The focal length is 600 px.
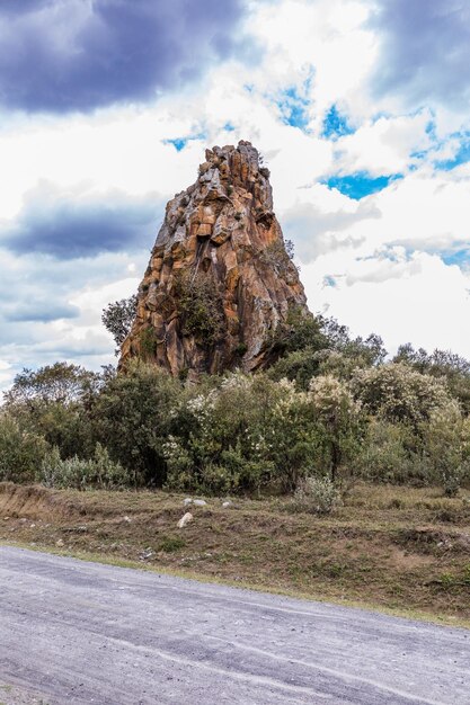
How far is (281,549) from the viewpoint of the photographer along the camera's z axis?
12.6 m

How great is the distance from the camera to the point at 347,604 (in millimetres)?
9812

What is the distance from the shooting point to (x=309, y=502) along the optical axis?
15.4m

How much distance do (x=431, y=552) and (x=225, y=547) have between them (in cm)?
438

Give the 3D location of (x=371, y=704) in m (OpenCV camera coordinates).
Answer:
(1.26, 3.26, 5.51)

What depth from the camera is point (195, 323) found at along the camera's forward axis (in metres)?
51.5

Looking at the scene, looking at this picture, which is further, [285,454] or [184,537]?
[285,454]

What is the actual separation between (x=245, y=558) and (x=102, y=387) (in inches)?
603

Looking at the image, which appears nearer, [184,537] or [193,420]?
[184,537]

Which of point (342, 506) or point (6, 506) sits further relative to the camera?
point (6, 506)

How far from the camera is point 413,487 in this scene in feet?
69.3

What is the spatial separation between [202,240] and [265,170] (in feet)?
43.3

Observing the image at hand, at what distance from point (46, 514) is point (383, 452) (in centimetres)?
1260

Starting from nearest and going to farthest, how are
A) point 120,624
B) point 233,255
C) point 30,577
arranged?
point 120,624 < point 30,577 < point 233,255

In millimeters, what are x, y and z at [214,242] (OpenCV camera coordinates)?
(-1875, -10154, 55062)

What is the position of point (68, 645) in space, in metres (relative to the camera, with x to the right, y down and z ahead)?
(-2.05, 3.60, 7.31)

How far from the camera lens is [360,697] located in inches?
223

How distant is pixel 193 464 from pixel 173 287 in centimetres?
3408

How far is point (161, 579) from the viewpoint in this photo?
11117 mm

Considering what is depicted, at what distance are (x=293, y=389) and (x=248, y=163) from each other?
151 feet

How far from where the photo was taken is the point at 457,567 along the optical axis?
10.8 meters

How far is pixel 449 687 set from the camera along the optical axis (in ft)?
19.4

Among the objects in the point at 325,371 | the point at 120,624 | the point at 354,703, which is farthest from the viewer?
the point at 325,371
